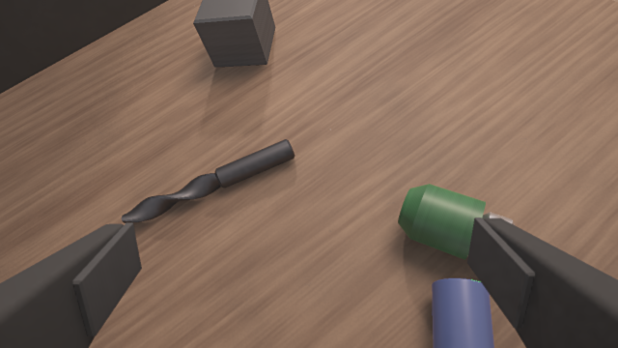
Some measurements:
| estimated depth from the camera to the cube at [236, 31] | 9.0 inches |
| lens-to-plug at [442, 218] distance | 5.9 inches |
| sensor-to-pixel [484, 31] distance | 9.3 inches |
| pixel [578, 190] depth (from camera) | 6.8 inches |
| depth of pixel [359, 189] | 7.5 inches |
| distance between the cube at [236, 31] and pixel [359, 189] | 4.9 inches |
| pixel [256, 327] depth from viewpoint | 6.4 inches |
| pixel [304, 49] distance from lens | 10.0 inches |
